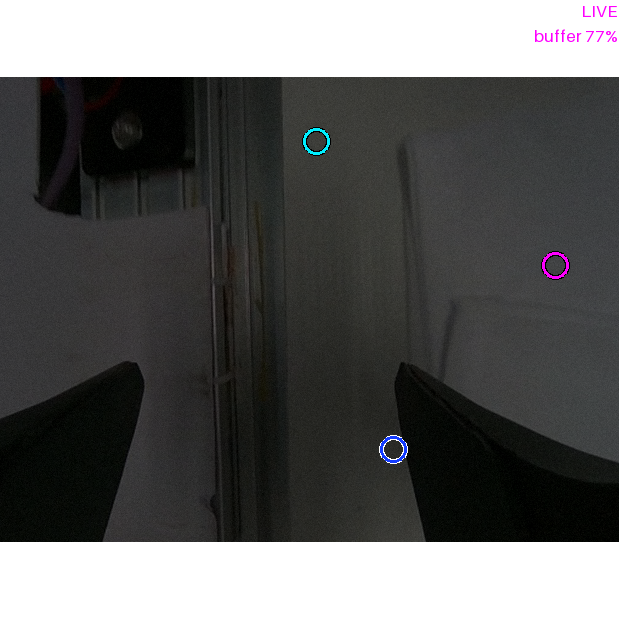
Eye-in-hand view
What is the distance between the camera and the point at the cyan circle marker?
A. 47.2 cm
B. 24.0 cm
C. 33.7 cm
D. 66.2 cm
B

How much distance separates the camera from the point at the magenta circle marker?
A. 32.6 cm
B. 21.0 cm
B

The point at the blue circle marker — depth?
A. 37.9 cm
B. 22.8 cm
B

